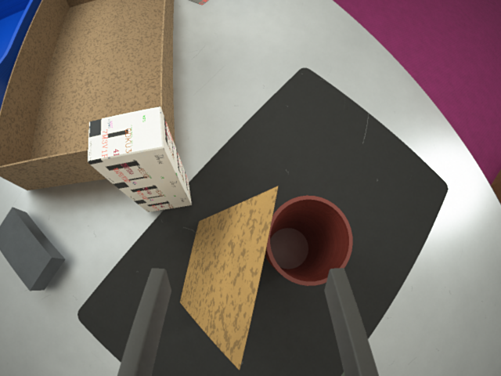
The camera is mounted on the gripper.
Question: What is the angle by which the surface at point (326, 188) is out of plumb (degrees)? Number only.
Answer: 90

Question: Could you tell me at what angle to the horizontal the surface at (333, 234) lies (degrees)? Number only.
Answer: 83

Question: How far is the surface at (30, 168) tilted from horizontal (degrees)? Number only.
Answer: 90

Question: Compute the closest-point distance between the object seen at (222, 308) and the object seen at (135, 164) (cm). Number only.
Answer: 1.9

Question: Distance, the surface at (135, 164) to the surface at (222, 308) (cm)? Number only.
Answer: 10.0

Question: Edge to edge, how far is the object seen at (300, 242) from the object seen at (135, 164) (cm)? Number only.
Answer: 7.4

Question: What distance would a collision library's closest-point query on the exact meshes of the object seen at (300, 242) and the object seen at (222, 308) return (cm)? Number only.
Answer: 0.8

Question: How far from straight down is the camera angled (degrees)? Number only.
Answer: 17

